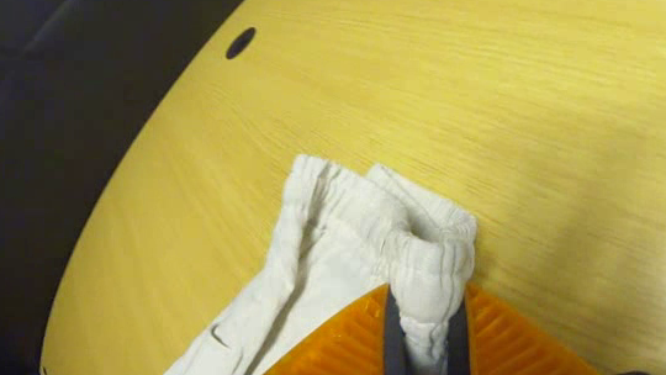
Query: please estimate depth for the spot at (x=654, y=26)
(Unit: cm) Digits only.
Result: 15.3
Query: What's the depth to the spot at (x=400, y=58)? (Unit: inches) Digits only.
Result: 11.2
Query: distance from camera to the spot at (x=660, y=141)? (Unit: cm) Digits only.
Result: 14.0
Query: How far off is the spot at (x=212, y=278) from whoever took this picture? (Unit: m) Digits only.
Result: 0.318
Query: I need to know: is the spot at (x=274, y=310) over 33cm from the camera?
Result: No
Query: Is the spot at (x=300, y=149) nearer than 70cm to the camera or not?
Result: Yes
